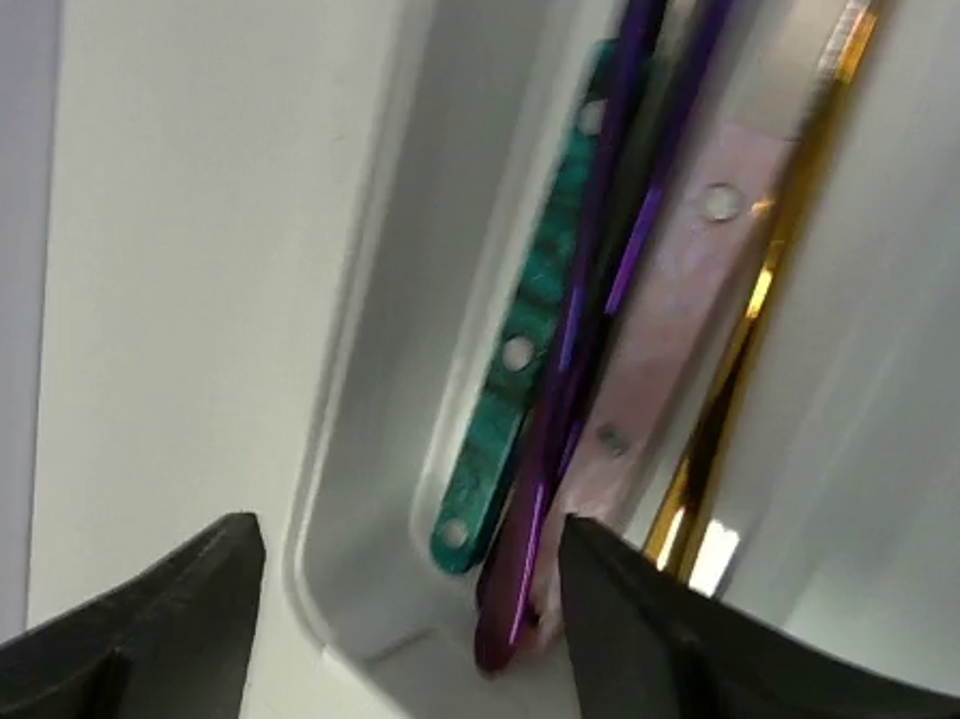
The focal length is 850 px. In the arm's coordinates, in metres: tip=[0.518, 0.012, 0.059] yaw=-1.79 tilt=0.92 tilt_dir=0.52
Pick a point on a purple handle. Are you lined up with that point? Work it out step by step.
Purple handle: at (555, 464)
Going straight down, the gripper lands at: (518, 489)
Gap right in the picture ≈ 0.008 m
Gap up in the picture ≈ 0.006 m
Picture right, in the arm's axes = (cos(yaw), sin(yaw)) = (cos(-1.79), sin(-1.79)) = (-0.217, -0.976)
Picture up, in the arm's axes = (-sin(yaw), cos(yaw)) = (0.976, -0.217)
Move = gap right * picture right + gap up * picture up = 0.008 * (-0.217, -0.976) + 0.006 * (0.976, -0.217) = (0.004, -0.009) m
New position = tip + move = (0.518, 0.012) + (0.004, -0.009) = (0.522, 0.003) m
Length of the move = sqrt(0.004^2 + (-0.009)^2) = 0.010 m
Lined up (within 0.02 m)? 0.010 < 0.02, so yes
